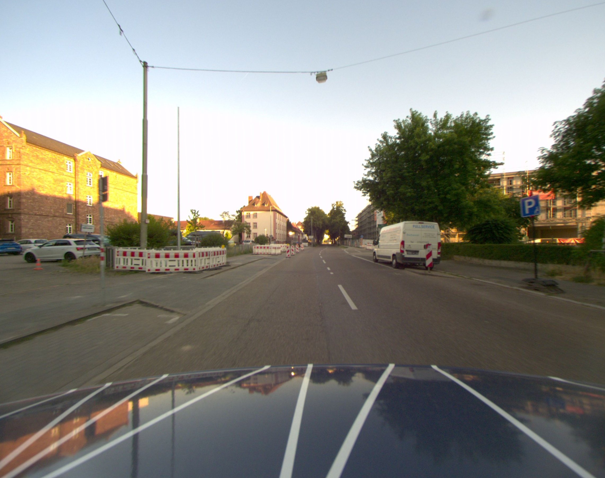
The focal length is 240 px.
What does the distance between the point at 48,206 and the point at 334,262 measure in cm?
5230

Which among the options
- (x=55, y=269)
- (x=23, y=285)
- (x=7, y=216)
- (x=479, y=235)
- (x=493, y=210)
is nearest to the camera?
(x=23, y=285)

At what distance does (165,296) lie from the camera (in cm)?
756

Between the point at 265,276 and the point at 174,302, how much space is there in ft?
17.2

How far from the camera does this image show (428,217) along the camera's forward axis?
782 inches

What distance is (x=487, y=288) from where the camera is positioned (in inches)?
320

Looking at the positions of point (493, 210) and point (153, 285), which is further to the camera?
point (493, 210)

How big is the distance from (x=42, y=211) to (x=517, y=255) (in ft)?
204

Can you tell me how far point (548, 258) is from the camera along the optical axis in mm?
10408

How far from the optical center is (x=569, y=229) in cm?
4056

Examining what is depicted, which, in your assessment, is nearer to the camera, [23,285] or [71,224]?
[23,285]

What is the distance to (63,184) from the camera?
148 feet

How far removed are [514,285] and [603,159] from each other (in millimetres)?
4886

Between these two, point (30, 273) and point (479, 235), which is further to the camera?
point (479, 235)

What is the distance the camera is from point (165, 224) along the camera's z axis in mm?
18104

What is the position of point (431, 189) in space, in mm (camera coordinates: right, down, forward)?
(9027, -3440, 16491)

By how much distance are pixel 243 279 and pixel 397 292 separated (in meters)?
6.68

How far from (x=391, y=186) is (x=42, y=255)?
22.3 m

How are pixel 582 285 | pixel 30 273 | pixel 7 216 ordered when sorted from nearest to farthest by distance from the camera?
pixel 582 285
pixel 30 273
pixel 7 216

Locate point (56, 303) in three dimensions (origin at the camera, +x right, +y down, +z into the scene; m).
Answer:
(-6.51, 1.73, 6.62)

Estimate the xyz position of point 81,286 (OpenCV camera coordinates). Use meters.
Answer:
(-7.97, 1.72, 8.98)

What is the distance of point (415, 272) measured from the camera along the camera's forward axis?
1131cm

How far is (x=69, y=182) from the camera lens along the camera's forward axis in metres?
46.4
